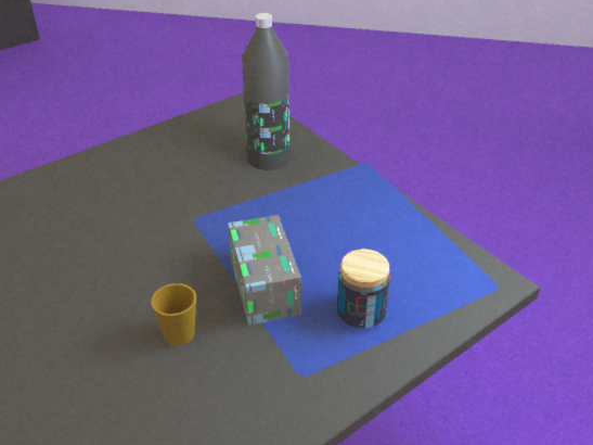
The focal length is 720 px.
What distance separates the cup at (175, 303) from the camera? 1130 mm.
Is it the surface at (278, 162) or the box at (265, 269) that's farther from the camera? The surface at (278, 162).
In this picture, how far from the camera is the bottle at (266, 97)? 1366 mm.
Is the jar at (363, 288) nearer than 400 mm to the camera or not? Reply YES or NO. NO.
